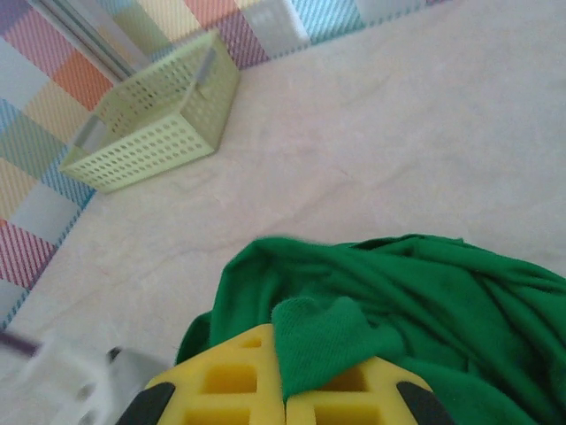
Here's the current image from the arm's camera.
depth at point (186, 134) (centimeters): 46.2
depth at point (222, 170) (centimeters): 46.1
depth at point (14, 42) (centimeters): 60.0
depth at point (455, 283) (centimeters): 17.0
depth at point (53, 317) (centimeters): 48.1
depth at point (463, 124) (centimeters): 30.1
